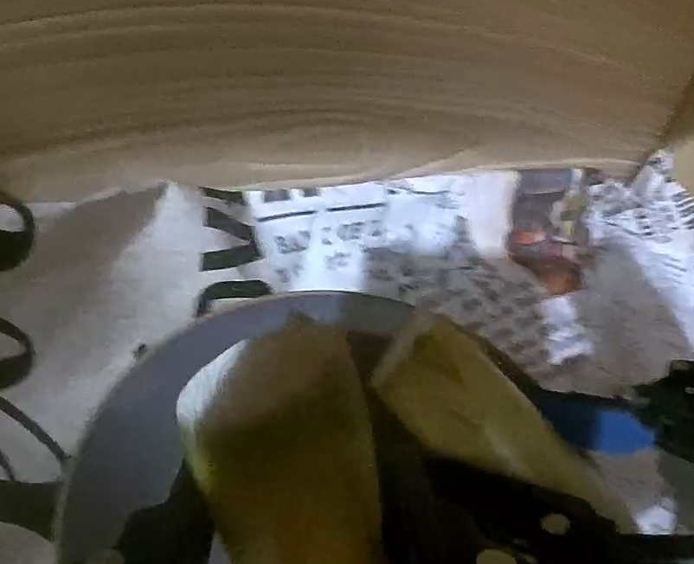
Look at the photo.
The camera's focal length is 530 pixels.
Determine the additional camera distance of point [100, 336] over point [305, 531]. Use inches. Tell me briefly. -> Compared with point [305, 531], point [100, 336] is farther from the lens by 3.5 in.
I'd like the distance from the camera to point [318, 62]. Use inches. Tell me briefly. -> In this image, the depth of point [318, 62] is roughly 8.4 in.
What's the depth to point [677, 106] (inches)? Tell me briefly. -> The estimated depth of point [677, 106] from the camera is 13.4 in.
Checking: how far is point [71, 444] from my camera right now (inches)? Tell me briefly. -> Point [71, 444] is at a depth of 6.4 in.
